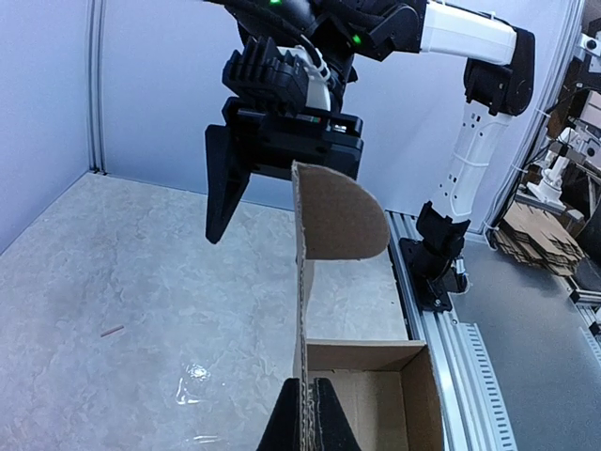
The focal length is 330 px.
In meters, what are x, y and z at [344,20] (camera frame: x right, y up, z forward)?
(0.034, 0.167, 0.233)

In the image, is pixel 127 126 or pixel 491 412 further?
pixel 127 126

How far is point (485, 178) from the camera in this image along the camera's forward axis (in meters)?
0.726

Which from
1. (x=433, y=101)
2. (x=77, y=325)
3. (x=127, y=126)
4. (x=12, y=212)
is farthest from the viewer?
(x=127, y=126)

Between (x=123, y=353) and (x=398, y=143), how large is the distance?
652mm

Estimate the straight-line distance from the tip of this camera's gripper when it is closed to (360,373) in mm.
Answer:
204

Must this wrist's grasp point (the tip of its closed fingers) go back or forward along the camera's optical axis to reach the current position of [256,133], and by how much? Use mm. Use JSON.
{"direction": "forward", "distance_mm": 129}

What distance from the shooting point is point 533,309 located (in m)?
0.587

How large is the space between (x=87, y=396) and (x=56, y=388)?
0.044 metres

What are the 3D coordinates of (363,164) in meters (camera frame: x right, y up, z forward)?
(0.139, 0.137, 0.729)

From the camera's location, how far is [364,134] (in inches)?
27.06

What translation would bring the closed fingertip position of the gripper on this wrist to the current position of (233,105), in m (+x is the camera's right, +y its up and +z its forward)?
(-0.050, 0.136, 0.128)

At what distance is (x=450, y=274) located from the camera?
2.053 feet

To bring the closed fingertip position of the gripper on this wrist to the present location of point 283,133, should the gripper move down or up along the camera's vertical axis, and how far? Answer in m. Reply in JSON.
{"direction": "up", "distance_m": 0.112}

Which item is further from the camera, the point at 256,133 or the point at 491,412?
the point at 491,412

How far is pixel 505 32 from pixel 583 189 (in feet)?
12.610

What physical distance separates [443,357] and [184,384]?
0.377 m

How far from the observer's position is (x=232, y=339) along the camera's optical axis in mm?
420

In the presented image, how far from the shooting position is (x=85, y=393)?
0.298 m

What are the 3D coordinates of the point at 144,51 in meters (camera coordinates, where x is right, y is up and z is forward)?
(-0.336, 0.373, 0.585)

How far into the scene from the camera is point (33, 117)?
0.452 meters

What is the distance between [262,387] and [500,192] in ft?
2.364

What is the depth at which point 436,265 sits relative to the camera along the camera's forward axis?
567mm

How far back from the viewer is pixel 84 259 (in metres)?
0.463

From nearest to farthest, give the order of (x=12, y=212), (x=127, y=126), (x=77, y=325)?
1. (x=77, y=325)
2. (x=12, y=212)
3. (x=127, y=126)

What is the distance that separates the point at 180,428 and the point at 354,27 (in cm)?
42.8
